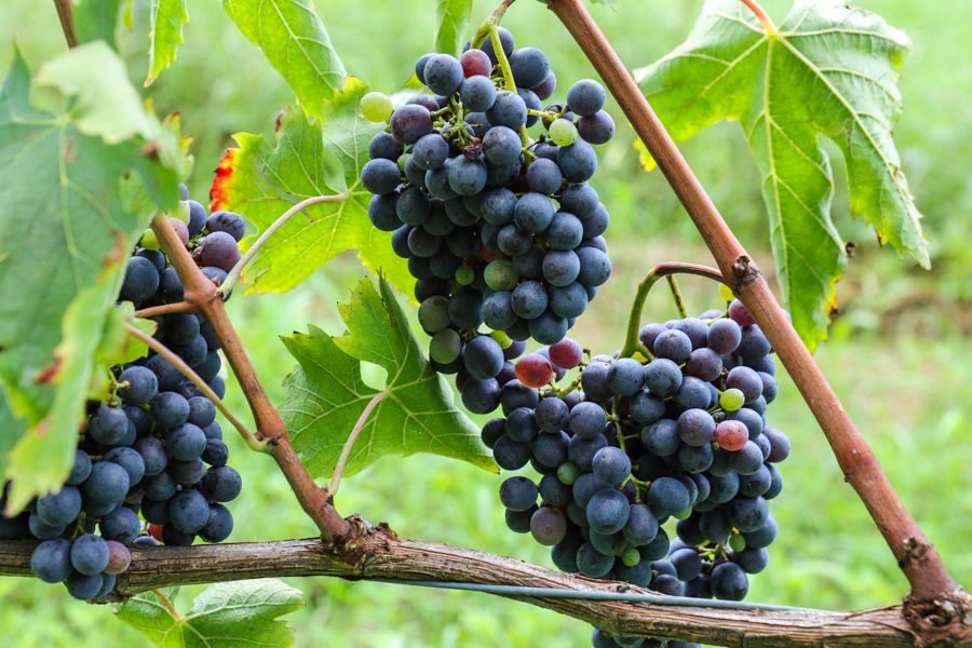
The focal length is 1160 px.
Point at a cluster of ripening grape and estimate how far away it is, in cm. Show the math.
Location: (490, 203)
Opposite edges: (484, 44), (497, 391)
Apparent span = sqrt((497 - 484)^2 + (391 - 44)^2) = 347 px
Physical span: about 14.1 cm
Depth = focal length * physical span / apparent span = 1160 * 14.1 / 347 = 47.1 cm
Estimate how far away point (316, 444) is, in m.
0.54
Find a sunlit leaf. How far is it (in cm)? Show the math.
Location: (349, 395)
Opposite edges: (284, 339), (494, 471)
Apparent span = sqrt((494 - 284)^2 + (471 - 339)^2) = 248 px
Physical span: about 11.5 cm
Depth = focal length * physical span / apparent span = 1160 * 11.5 / 248 = 53.8 cm
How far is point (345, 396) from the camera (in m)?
0.54
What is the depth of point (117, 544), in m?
0.43
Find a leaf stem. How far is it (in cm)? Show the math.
Location: (199, 385)
Opposite edges: (125, 324), (266, 448)
Apparent span = sqrt((266 - 125)^2 + (448 - 324)^2) = 188 px
Physical span: about 7.0 cm
Depth = focal length * physical span / apparent span = 1160 * 7.0 / 188 = 43.2 cm
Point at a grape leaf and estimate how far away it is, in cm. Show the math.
Location: (299, 180)
Opposite edges: (293, 109), (319, 267)
Apparent span = sqrt((319 - 293)^2 + (267 - 109)^2) = 160 px
Physical span: about 7.7 cm
Depth = focal length * physical span / apparent span = 1160 * 7.7 / 160 = 55.8 cm
